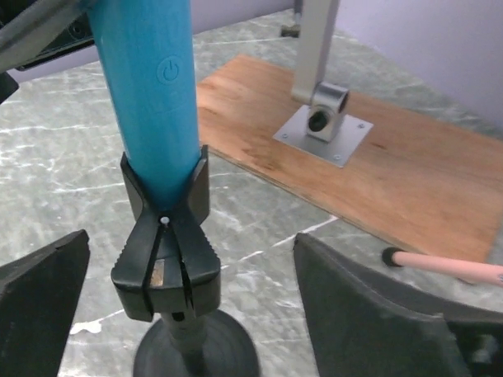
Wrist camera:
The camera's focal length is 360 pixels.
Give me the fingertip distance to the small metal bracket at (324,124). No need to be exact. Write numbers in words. thirty-five centimetres
